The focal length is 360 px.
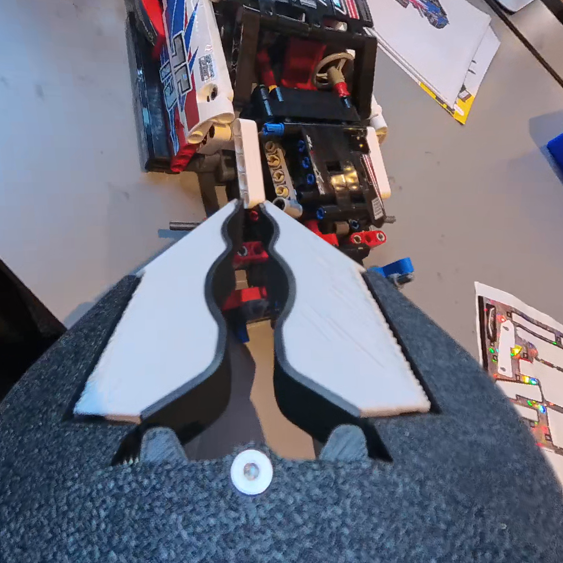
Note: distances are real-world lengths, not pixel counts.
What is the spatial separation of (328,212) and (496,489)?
11.1 cm

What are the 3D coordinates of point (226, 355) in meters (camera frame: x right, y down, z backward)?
(-0.012, 0.015, -0.076)

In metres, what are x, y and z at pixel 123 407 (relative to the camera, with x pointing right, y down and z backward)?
(-0.028, 0.022, -0.065)

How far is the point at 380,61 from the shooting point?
11.35 inches

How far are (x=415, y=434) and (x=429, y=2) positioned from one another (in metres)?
0.451

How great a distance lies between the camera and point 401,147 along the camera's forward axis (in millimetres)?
268

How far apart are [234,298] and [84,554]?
4.52 inches

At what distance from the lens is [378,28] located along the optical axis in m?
0.298

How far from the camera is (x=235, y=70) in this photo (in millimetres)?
145

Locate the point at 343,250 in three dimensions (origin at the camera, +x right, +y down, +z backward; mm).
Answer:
(28, -15, -167)

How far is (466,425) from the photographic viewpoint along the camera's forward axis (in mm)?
68

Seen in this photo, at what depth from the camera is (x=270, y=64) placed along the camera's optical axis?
158 millimetres

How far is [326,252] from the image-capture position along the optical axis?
0.106 m

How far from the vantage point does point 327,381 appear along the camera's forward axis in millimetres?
72

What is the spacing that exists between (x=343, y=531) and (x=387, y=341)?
1.54 inches

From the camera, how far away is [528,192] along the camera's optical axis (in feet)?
1.089
